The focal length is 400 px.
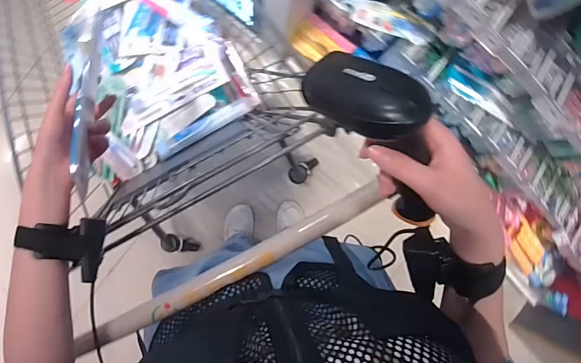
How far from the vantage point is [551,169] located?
0.935 metres

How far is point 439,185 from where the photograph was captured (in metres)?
0.295

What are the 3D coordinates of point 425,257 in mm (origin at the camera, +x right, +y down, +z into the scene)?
(122, 68, 344)

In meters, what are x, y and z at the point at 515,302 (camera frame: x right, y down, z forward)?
(1.049, 0.555, 1.587)

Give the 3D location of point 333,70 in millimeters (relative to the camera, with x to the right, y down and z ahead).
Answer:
(33, -85, 301)

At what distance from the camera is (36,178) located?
13.83 inches

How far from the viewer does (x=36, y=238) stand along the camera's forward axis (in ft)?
1.097

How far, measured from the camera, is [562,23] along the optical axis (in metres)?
0.614

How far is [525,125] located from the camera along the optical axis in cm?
84.8

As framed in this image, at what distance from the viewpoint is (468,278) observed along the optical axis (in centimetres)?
31.8

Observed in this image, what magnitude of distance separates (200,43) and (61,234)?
1.813 feet

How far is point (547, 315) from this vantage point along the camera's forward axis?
1.375 m

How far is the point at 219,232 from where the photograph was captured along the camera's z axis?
1.356 metres

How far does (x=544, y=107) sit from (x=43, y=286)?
77.6 centimetres

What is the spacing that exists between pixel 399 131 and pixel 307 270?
0.212 m
